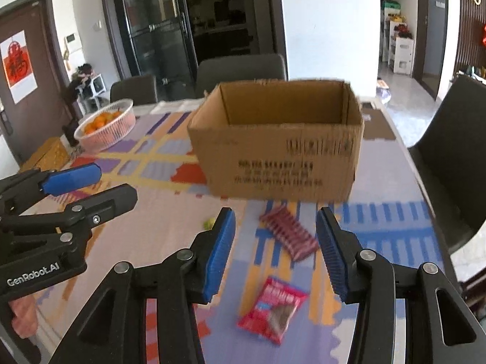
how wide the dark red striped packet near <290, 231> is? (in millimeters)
42 mm or so.
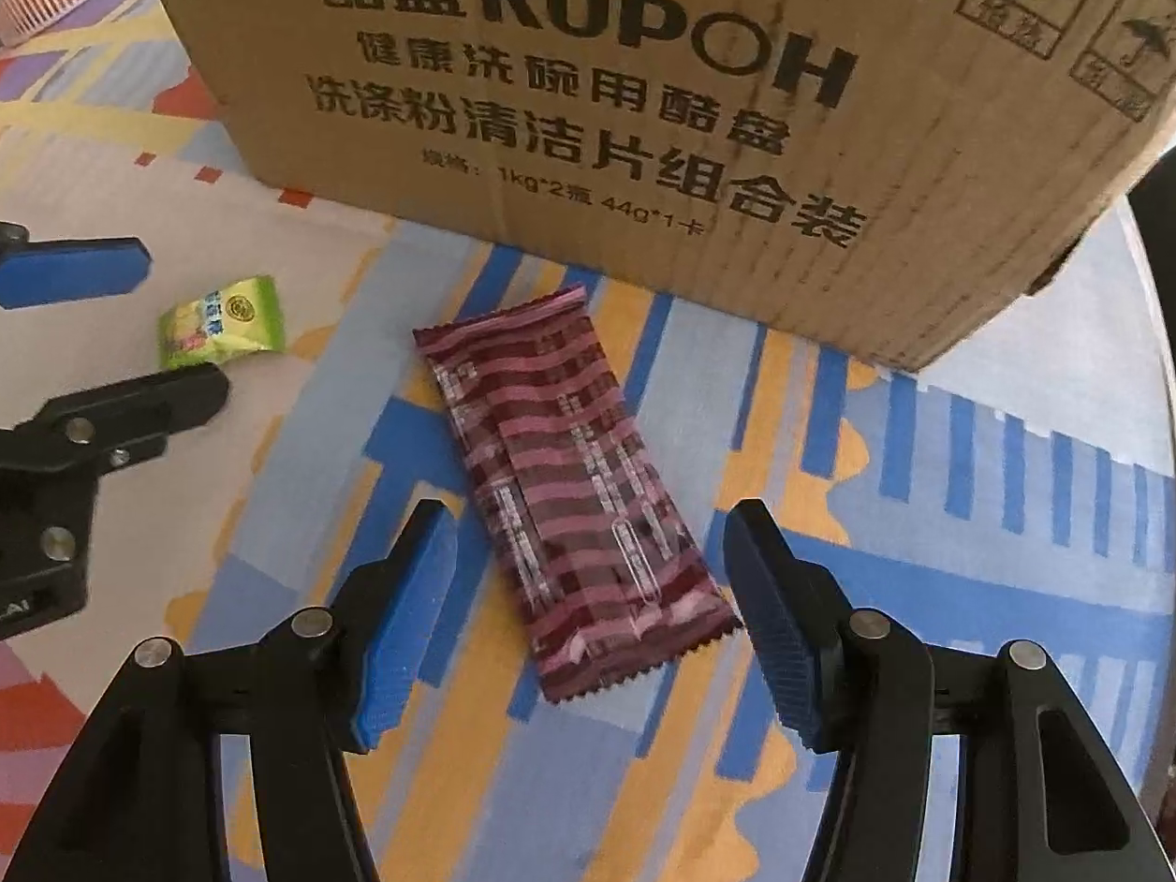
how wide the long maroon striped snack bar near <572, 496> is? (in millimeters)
41 mm or so.
